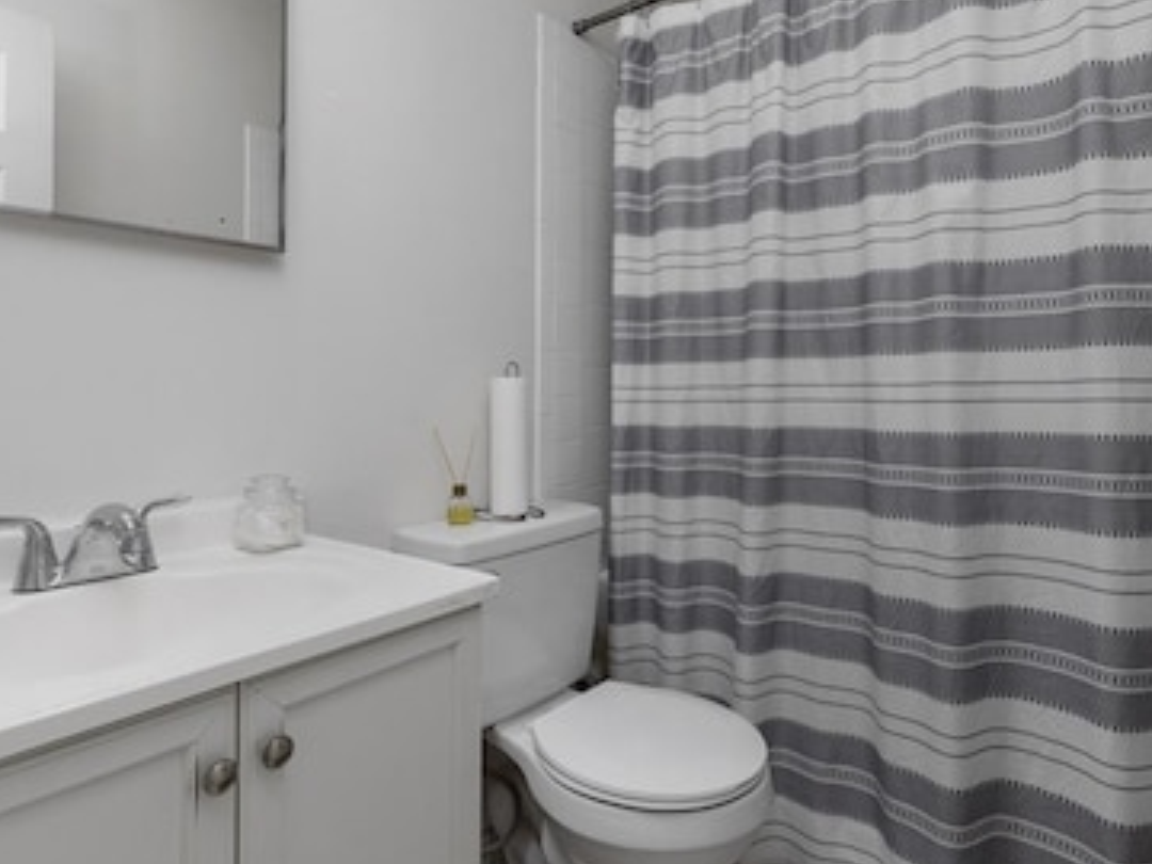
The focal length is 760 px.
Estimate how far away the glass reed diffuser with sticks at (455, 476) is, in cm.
148.3
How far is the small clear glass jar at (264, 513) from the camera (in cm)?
114.7
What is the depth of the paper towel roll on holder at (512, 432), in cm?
152.0
